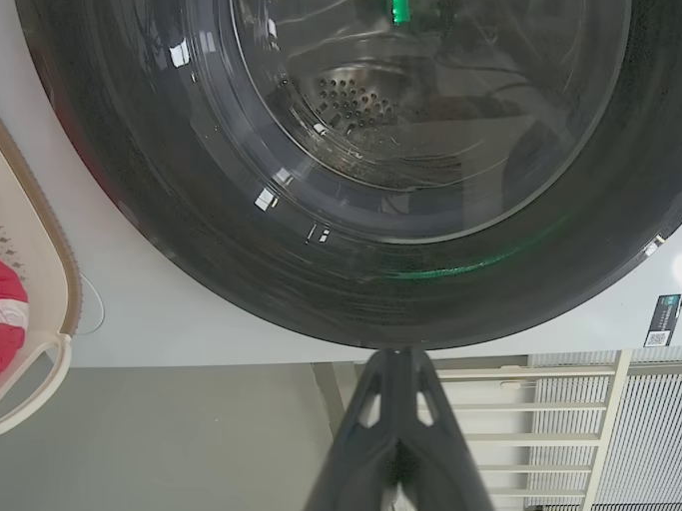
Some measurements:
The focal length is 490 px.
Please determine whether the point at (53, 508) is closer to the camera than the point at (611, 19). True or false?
false
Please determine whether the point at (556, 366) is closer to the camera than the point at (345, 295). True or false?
false
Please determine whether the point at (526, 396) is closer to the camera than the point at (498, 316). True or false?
false
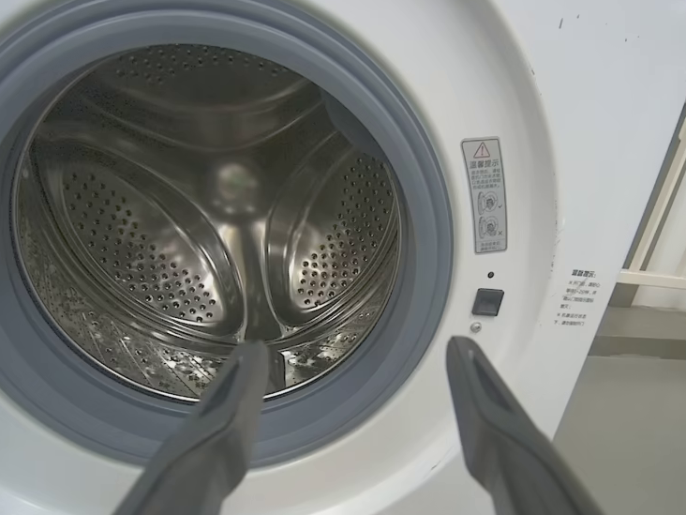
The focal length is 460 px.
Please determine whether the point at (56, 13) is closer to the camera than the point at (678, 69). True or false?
true
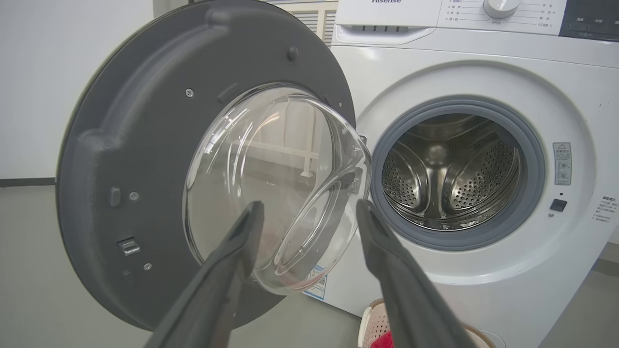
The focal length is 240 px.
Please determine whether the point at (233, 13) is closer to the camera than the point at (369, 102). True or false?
true
